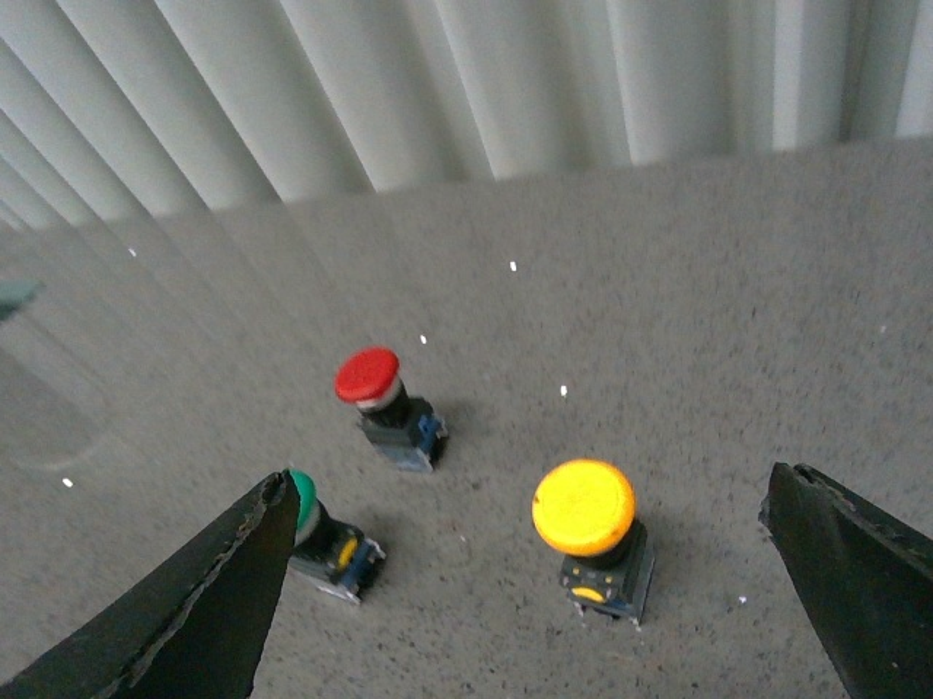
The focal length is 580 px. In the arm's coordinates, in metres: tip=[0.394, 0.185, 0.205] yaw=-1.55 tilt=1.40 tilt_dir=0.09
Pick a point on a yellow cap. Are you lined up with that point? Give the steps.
Yellow cap: at (585, 501)
Spot straight below the gripper: below the image
Gap right in the image ≈ -0.002 m
Gap up in the image ≈ 0.068 m
Image right, in the arm's axes = (cos(yaw), sin(yaw)) = (cos(-1.55), sin(-1.55)) = (0.021, -1.000)
Image up, in the arm's axes = (-sin(yaw), cos(yaw)) = (1.000, 0.021)
Move = gap right × image right + gap up × image up = -0.002 × (0.021, -1.000) + 0.068 × (1.000, 0.021) = (0.068, 0.003) m
New position = tip + move = (0.394, 0.185) + (0.068, 0.003) = (0.462, 0.188) m
Distance to move = √(0.068² + 0.003²) = 0.068 m
Lined up (within 0.02 m)? 0.068 ≥ 0.02, so no
